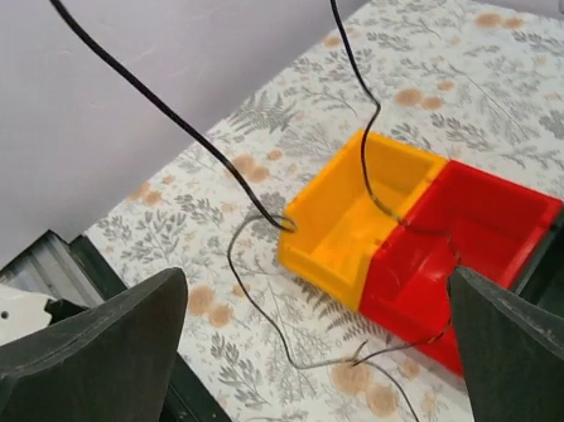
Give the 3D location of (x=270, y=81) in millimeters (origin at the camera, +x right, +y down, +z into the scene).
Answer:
(-18, -221, 848)

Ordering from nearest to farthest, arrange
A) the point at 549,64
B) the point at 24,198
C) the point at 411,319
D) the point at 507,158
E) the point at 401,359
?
the point at 411,319 → the point at 401,359 → the point at 507,158 → the point at 549,64 → the point at 24,198

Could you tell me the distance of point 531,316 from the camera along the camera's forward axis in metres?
0.097

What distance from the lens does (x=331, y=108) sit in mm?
747

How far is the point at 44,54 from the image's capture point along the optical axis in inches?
26.47

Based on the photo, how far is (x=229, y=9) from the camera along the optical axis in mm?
805

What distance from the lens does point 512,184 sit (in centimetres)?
45.9

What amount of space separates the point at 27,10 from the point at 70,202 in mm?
278

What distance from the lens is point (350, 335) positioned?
50.7cm

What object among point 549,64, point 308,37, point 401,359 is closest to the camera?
point 401,359

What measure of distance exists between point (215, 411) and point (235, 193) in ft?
0.983

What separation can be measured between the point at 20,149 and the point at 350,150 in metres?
0.458

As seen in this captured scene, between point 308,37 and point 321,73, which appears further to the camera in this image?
point 308,37

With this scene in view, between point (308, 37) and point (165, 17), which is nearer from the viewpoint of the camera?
point (165, 17)

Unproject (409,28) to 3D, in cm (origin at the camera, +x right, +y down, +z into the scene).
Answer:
(21.2, -30.5, 81.2)

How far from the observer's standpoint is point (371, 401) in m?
0.458

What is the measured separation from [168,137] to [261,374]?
0.468 m

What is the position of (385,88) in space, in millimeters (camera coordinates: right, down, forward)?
(155, -183, 734)

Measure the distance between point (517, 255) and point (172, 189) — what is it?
1.664 feet

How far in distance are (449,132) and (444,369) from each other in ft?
1.046

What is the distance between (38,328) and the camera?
44.3 centimetres

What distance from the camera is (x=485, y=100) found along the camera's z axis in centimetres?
64.9
